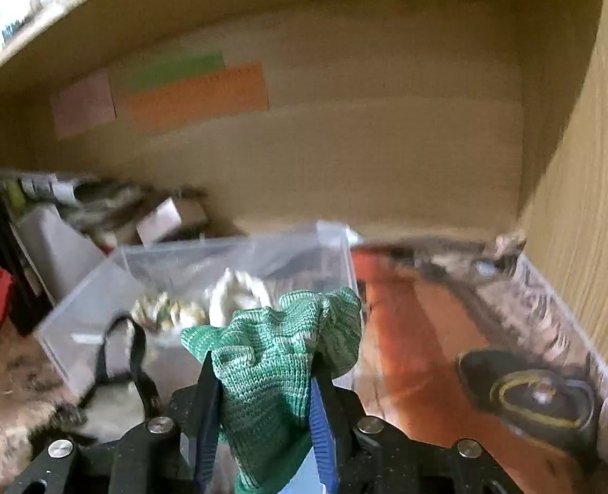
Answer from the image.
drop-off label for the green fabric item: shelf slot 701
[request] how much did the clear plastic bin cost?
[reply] can't tell from the photo
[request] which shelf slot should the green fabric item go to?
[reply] it should go to shelf slot 701.
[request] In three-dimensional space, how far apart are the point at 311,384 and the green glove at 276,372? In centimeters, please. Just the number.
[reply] 1.2
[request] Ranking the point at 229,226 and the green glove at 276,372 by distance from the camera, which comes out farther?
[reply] point at 229,226
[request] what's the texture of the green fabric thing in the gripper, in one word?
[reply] knitted
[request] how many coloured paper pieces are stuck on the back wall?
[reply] there are three pieces of paper on the back wall.
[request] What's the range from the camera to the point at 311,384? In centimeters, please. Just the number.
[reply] 10.0
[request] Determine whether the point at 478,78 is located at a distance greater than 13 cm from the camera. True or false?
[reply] true
